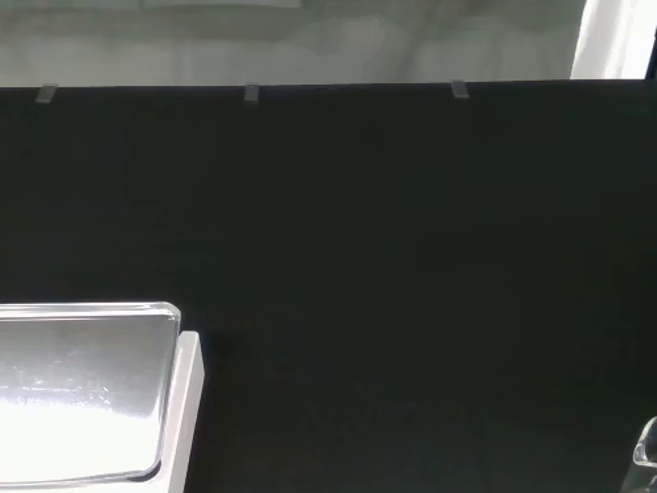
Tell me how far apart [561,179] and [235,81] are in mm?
545

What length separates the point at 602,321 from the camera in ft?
2.386

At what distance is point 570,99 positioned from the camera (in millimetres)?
1051

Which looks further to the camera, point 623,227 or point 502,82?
point 502,82

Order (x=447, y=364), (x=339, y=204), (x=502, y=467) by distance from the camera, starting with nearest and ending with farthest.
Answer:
1. (x=502, y=467)
2. (x=447, y=364)
3. (x=339, y=204)

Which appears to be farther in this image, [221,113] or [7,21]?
[7,21]

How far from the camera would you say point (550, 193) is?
0.884 metres

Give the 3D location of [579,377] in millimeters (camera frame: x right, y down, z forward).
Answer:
(207, 109, 674)

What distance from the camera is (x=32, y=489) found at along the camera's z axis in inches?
20.46

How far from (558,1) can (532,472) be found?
2.631ft

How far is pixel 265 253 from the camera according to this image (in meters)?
0.790

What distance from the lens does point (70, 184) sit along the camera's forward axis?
2.870ft

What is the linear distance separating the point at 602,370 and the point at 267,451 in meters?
0.288

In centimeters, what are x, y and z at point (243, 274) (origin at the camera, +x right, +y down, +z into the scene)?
(-8.1, 2.6, 76.5)

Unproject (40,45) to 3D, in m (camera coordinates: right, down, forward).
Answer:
(-0.422, -0.295, 1.191)

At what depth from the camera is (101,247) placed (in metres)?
0.791

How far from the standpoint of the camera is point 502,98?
1051 mm

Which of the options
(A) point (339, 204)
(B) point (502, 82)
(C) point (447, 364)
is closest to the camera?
(C) point (447, 364)

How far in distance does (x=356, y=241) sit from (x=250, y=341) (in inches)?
6.79

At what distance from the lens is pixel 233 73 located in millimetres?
1226

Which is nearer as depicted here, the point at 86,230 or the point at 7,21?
the point at 86,230

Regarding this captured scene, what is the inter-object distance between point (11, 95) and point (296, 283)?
51.0 cm

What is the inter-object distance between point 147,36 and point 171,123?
0.892 ft
